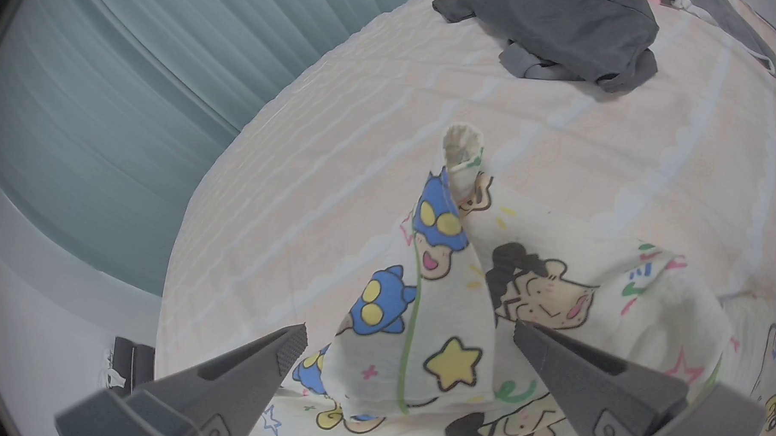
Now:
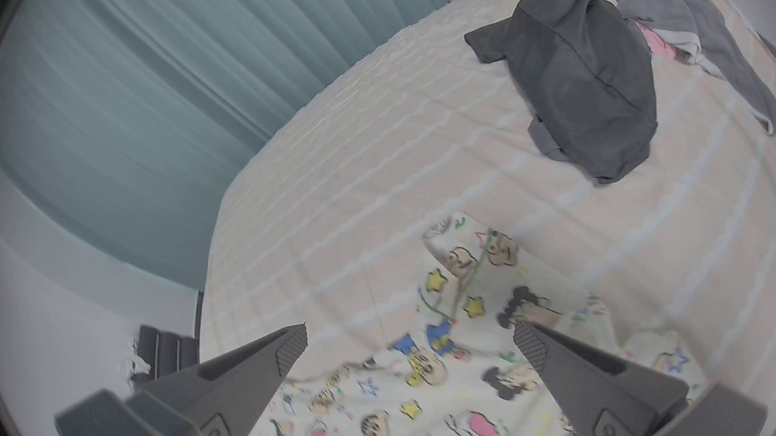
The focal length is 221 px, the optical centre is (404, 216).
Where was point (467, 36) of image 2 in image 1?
[434, 3]
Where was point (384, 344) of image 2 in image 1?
hidden
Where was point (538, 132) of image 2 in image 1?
[511, 54]
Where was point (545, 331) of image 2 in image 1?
on the gripper
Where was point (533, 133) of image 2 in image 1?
[504, 59]
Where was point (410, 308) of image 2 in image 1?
[334, 294]
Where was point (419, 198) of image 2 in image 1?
[363, 149]
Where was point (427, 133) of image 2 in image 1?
[382, 86]
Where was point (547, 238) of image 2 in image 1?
[542, 167]
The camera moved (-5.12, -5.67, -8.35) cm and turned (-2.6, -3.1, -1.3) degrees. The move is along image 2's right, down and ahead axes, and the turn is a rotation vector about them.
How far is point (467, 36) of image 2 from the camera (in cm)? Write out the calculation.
Match in image 1: (434, 3)
Lens distortion: too large to triangulate
Estimated depth ~ 41.5 cm
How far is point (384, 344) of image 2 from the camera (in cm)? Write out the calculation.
Match in image 1: hidden, so can't triangulate
Estimated depth ~ 23.4 cm
